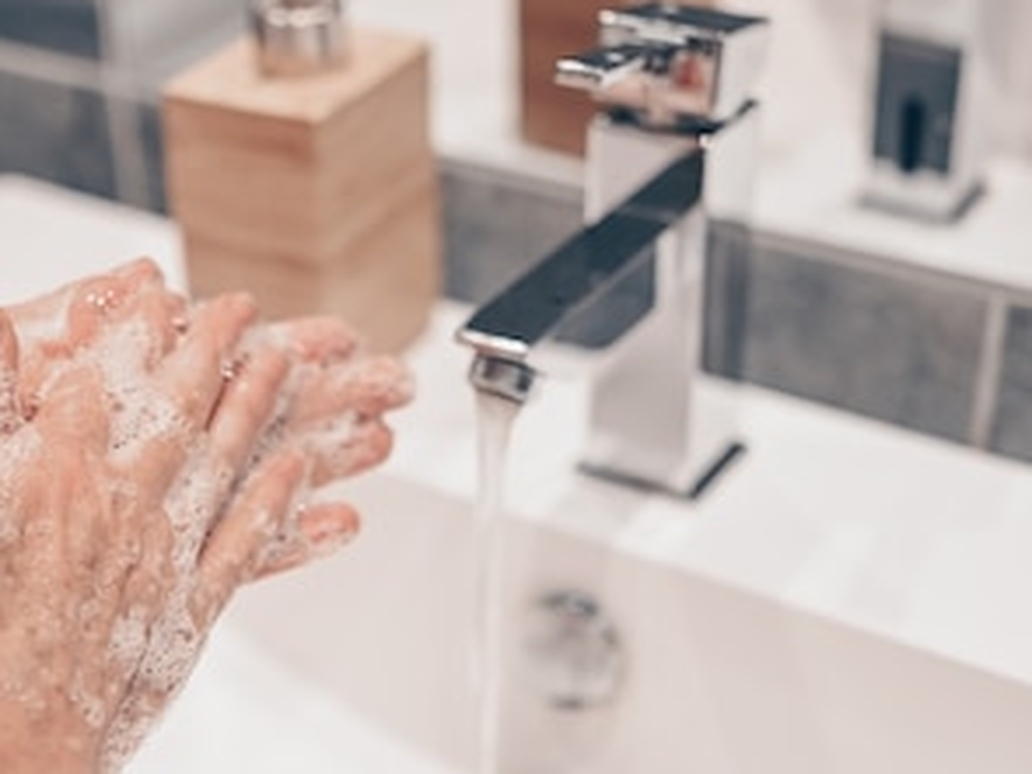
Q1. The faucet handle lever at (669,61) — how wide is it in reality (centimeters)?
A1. 3.7 cm

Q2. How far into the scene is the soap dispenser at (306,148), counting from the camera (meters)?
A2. 1.033 m

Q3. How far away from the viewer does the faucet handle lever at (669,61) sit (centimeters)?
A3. 95.5 cm

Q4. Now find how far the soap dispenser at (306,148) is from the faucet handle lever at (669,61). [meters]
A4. 0.136 m

